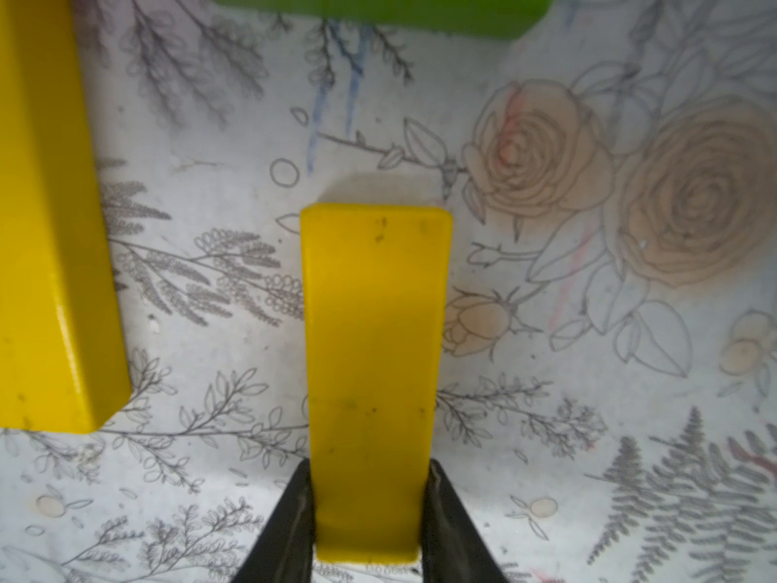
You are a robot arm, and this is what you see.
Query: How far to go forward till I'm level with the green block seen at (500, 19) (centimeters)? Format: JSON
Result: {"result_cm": 0.9}
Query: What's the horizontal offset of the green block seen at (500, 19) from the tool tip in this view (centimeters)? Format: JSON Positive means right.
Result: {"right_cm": 2.3}
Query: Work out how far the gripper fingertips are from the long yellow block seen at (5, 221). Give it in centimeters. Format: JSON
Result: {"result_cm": 10.1}
